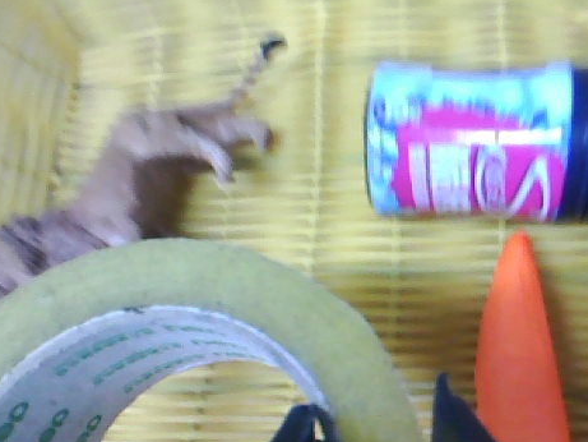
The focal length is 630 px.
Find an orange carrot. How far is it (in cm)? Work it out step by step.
Pixel: (519, 397)
Endpoints: (477, 392), (557, 376)
Size in the image = √((557 − 477)² + (392 − 376)²) = 82 px
Actual size ≈ 2.4 cm
Distance = focal length × actual size / size in the image = 630 × 2.4 / 82 = 18.4 cm
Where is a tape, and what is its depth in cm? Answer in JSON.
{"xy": [66, 350], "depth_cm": 11.4}
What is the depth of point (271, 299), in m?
0.112
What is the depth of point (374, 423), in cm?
10.5
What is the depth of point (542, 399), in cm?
18.4
